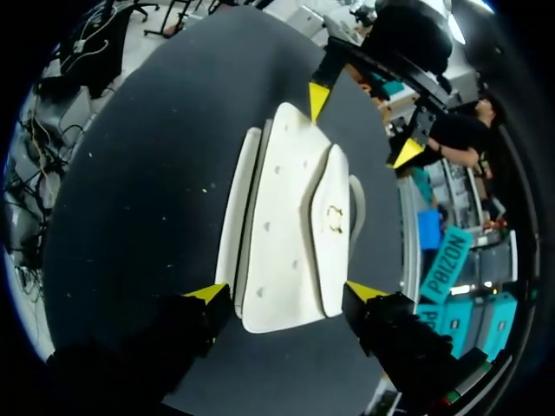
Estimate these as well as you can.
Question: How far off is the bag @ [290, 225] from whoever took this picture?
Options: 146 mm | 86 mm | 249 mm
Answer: 146 mm

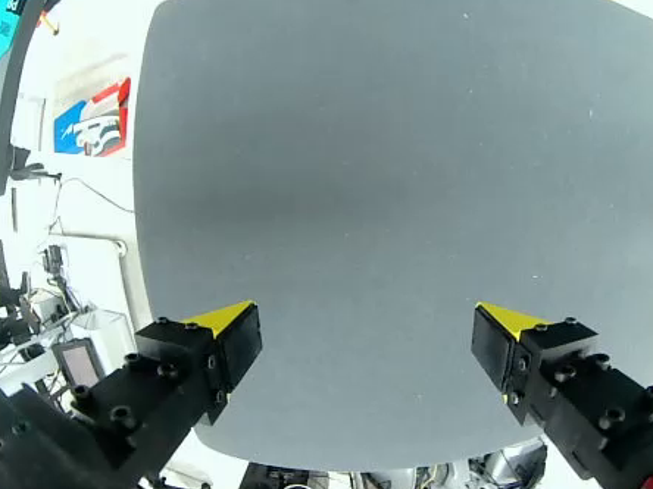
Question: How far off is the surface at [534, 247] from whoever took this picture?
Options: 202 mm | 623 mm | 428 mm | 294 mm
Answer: 294 mm

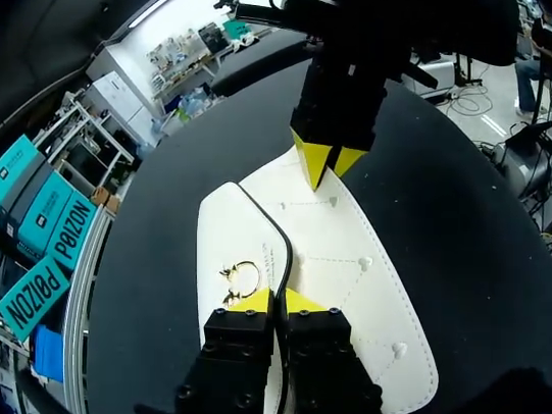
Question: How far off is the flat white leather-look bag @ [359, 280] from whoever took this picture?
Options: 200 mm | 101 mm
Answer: 101 mm

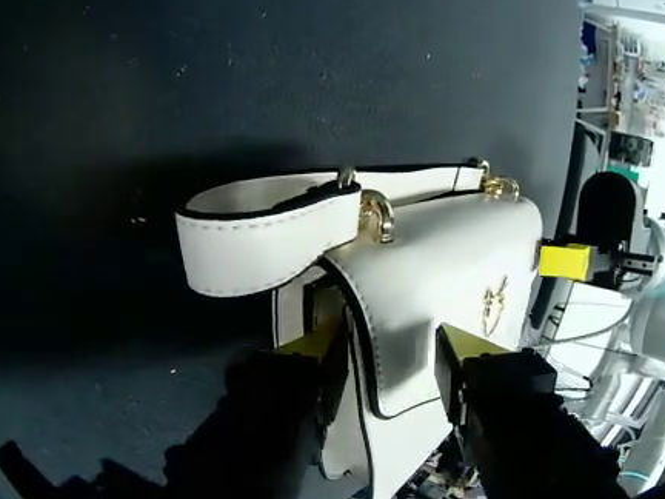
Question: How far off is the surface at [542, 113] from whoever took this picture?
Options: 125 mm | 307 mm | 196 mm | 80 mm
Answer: 307 mm

